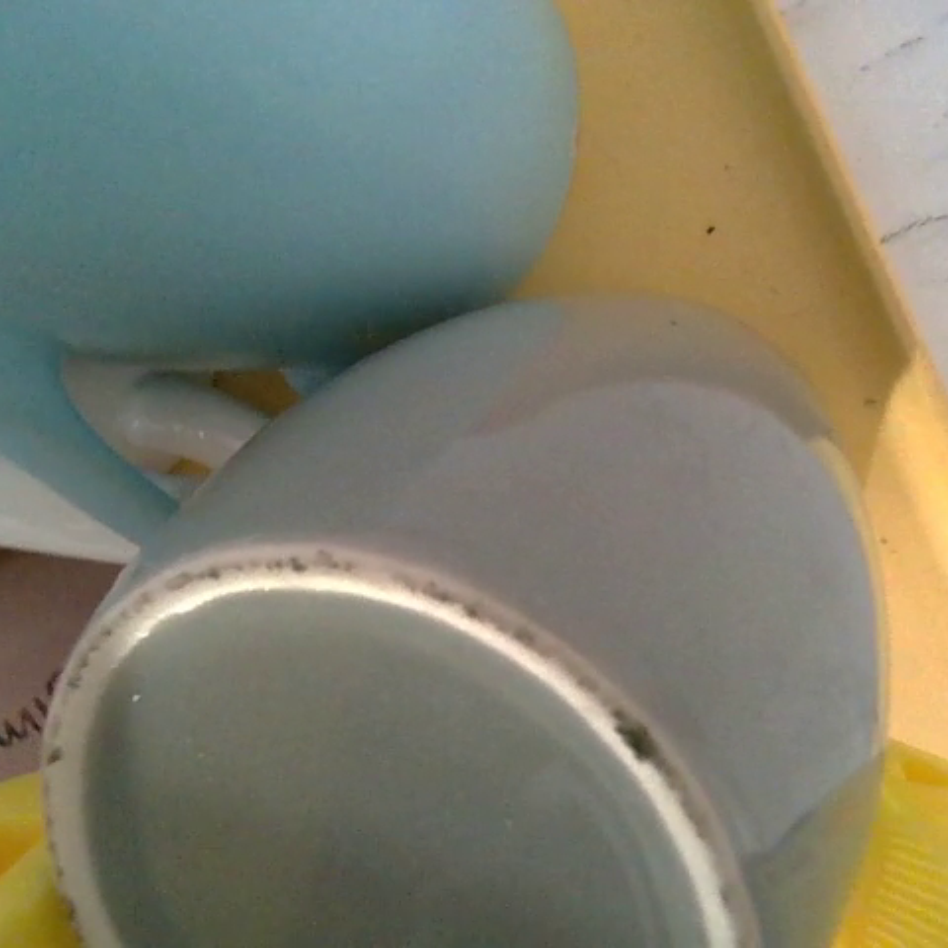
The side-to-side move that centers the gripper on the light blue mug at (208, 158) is 2.7 cm to the left.
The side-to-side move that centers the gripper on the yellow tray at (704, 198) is 3.2 cm to the right.
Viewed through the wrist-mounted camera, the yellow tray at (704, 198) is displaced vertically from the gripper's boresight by 6.1 cm up.
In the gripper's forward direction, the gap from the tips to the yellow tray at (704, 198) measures 6.8 cm.
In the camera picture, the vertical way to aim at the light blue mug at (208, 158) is up.
